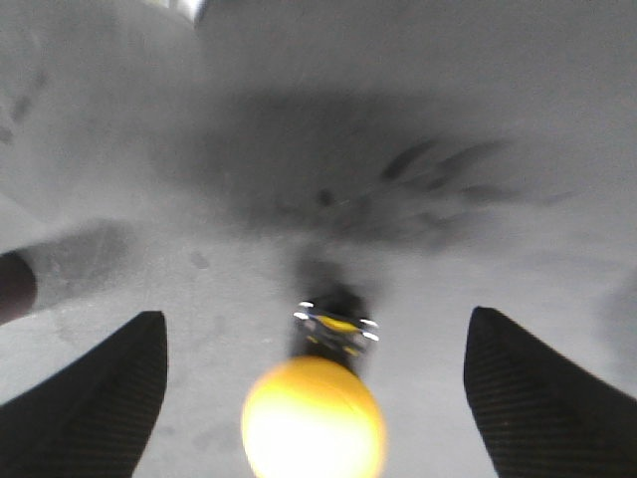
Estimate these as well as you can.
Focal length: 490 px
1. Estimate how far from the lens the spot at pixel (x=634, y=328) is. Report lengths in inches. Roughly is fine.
8 in
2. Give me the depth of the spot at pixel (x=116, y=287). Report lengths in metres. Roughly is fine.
0.22 m
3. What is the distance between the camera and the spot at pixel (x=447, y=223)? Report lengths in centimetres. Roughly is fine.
21 cm
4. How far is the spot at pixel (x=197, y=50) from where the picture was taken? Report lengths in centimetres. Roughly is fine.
21 cm
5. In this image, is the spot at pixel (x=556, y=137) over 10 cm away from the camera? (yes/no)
yes
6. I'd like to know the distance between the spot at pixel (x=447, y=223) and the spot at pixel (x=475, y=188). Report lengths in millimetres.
18 mm
